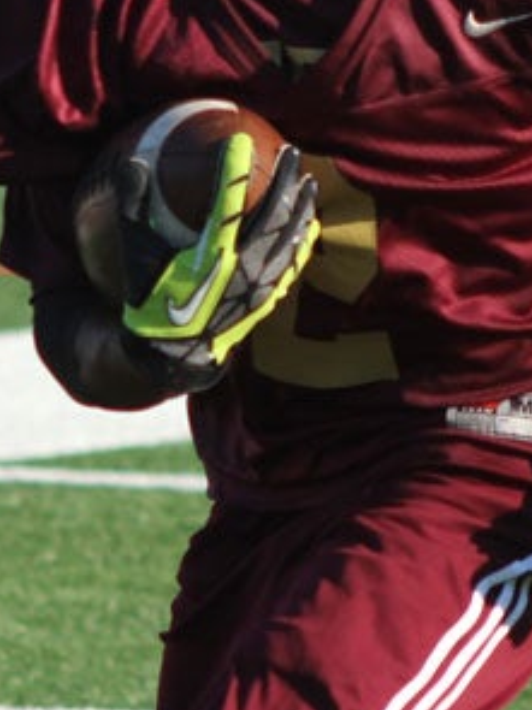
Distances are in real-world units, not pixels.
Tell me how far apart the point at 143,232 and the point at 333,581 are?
39cm

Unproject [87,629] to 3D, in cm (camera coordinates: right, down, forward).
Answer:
(-30, 46, 1174)

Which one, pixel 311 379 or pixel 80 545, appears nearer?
pixel 311 379

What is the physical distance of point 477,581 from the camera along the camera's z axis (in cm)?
689

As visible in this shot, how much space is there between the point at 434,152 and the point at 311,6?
20cm

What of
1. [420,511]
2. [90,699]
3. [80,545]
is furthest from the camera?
[80,545]

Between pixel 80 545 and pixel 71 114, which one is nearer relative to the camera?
pixel 71 114

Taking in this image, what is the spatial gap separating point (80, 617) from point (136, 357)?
16.8 feet

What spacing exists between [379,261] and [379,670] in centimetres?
65

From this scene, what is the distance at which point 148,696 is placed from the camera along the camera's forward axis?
11.0m

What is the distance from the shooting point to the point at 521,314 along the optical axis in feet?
23.7

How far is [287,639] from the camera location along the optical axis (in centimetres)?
663

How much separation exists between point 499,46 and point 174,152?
469 mm

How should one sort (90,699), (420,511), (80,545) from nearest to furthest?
(420,511), (90,699), (80,545)

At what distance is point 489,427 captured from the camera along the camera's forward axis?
280 inches

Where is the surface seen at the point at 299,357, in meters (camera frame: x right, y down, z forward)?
(0.04, 0.00, 7.21)

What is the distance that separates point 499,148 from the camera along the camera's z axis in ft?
23.4

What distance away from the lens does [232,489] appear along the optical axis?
24.0 feet

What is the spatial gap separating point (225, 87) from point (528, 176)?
345mm

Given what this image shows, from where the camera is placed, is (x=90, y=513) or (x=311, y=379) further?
(x=90, y=513)

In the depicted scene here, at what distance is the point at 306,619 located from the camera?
6.66 m

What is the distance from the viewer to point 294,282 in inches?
281

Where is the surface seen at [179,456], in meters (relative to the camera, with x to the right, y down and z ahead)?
(-0.18, 0.21, 14.46)
